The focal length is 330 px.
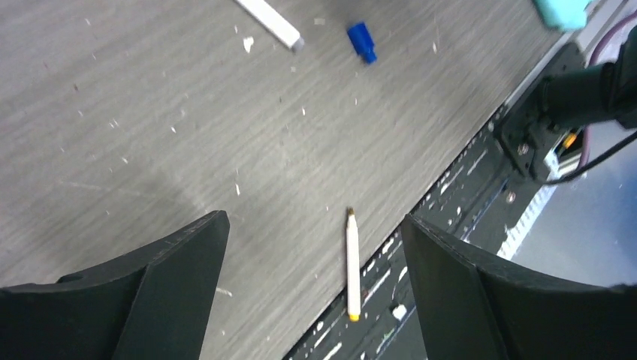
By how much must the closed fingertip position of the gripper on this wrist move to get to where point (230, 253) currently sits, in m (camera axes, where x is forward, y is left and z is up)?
(0.074, 0.058, -0.032)

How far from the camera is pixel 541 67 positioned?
0.388 meters

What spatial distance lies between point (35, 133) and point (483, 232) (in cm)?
36.6

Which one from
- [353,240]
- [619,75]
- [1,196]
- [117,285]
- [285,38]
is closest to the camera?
[117,285]

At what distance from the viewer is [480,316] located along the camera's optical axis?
0.076 metres

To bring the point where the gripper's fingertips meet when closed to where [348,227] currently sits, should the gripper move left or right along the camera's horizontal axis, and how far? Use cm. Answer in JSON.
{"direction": "right", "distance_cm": 2.7}

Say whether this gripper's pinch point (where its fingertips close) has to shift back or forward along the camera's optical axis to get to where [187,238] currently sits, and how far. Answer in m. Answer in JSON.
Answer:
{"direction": "back", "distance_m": 0.044}

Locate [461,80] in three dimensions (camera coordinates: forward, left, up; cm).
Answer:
(32.8, -14.5, 10.3)

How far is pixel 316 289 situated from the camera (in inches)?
9.82

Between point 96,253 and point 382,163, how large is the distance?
0.216 metres

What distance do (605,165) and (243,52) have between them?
0.494 meters

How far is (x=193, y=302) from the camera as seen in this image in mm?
109

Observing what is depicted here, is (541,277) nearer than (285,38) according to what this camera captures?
Yes

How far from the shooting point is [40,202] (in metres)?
0.179

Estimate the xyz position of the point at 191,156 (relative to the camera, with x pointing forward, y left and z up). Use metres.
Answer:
(0.215, 0.084, 0.017)

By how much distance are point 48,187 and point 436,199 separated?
293 millimetres

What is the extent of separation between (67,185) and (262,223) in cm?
11.9

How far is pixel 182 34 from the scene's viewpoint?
21.6 centimetres

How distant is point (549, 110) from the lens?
35.8 cm

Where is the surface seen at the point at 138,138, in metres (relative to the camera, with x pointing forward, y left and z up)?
(0.202, 0.113, 0.027)

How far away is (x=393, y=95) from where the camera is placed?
0.289m

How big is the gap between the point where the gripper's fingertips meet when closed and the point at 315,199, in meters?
0.103

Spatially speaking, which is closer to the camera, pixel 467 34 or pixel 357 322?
pixel 357 322

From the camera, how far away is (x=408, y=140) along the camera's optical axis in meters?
0.295

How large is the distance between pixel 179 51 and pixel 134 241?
4.97 inches

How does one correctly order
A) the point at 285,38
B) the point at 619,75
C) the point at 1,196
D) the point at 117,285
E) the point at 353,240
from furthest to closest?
the point at 619,75
the point at 353,240
the point at 285,38
the point at 1,196
the point at 117,285
